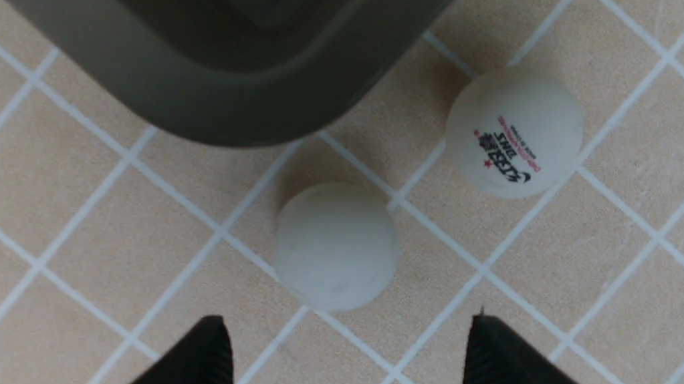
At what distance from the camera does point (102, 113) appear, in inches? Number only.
8.0
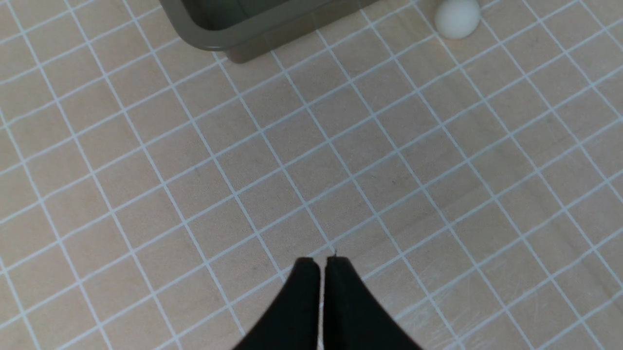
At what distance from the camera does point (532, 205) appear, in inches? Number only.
15.2
